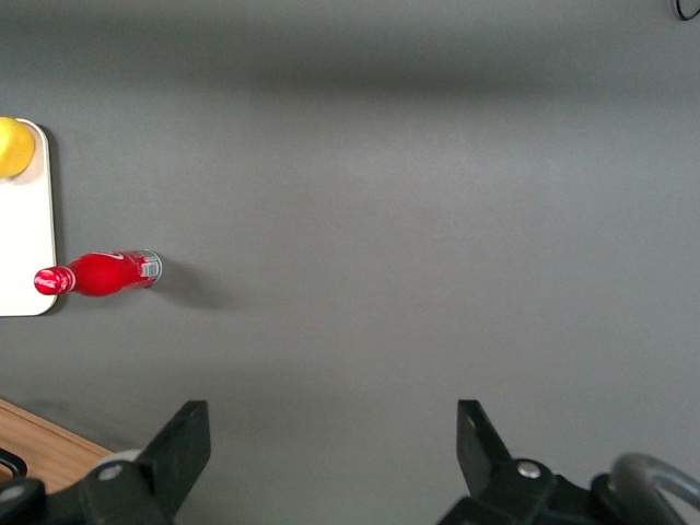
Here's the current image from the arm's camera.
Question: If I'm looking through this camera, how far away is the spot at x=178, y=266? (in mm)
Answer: Estimated at 582 millimetres.

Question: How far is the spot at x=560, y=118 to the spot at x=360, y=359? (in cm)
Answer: Estimated: 44 centimetres.

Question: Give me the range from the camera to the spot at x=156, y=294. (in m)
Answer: That's 0.58 metres.

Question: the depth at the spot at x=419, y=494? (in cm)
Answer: I'd estimate 61 centimetres.

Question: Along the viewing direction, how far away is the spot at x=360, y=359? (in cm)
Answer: Estimated at 60 centimetres.

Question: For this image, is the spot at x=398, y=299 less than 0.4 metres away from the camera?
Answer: No

